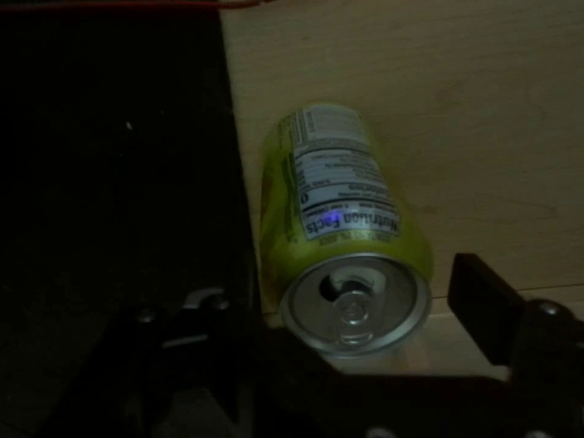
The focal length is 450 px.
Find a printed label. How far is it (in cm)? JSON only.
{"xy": [345, 202], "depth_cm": 16.3}
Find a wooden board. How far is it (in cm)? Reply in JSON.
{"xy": [505, 90], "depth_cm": 23.5}
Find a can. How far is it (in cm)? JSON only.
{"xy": [343, 245], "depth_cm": 15.0}
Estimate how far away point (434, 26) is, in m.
0.215
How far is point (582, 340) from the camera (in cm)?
10.5
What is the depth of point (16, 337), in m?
0.344
